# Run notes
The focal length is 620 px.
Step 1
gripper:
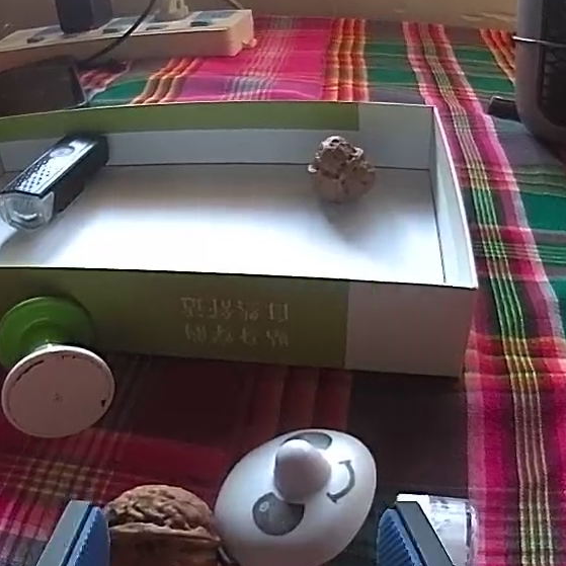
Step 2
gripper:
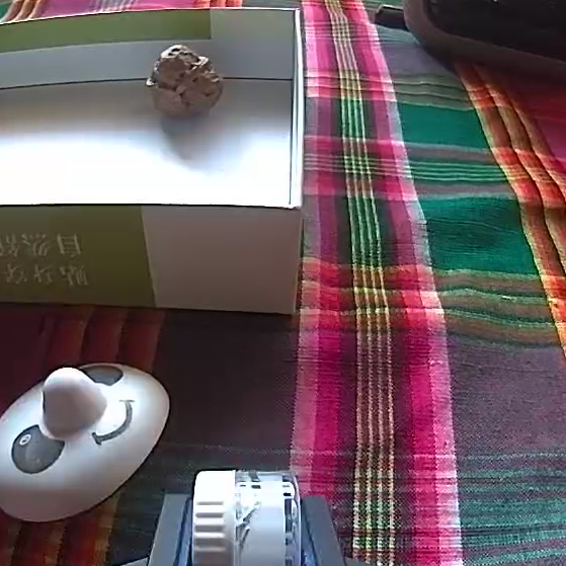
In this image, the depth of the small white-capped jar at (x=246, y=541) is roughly 10.2 centimeters.
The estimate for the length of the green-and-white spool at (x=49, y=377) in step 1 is 4.4 centimeters.
